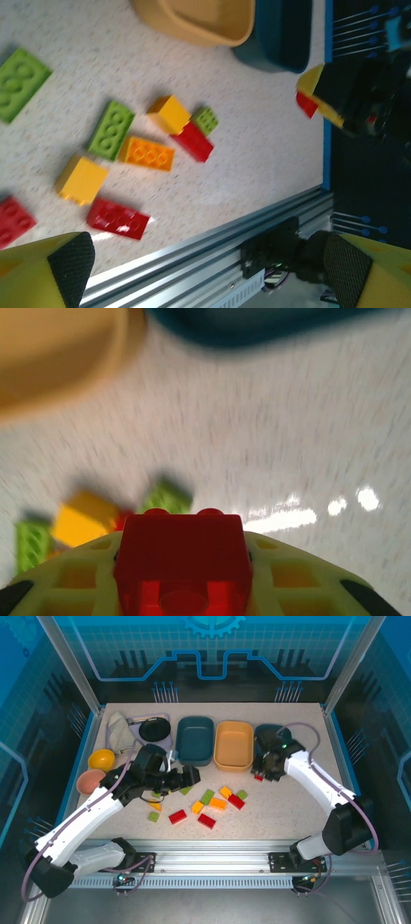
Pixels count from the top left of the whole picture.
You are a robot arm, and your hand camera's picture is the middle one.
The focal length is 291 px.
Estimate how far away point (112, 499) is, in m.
0.246
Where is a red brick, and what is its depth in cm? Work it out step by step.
Pixel: (184, 560)
Opposite edges: (116, 563), (249, 563)
Apparent size = 249 − 116 = 133 px
True size ≈ 2.9 cm
Distance = focal length × true size ÷ apparent size = 291 × 2.9 ÷ 133 = 6.3 cm
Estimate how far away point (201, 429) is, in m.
0.217
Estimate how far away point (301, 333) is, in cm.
13.2
